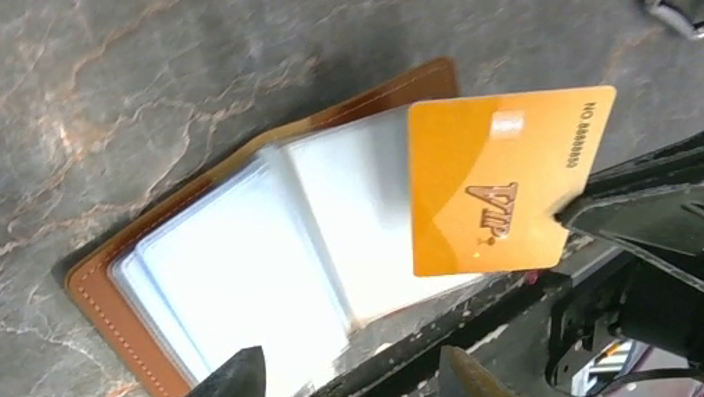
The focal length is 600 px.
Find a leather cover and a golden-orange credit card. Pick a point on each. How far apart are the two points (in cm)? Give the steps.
Leather cover: pixel (428, 82), depth ≈ 24.1 cm
Golden-orange credit card: pixel (502, 147), depth ≈ 16.8 cm
Difference across the image ≈ 4.5 cm
Depth difference = 24.1 - 16.8 = 7.3 cm
Total distance = √(difference across the image² + depth difference²) = √(4.5² + 7.3²) = 8.6 cm
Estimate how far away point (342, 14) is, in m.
0.225
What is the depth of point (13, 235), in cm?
17.1
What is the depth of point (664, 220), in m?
0.192
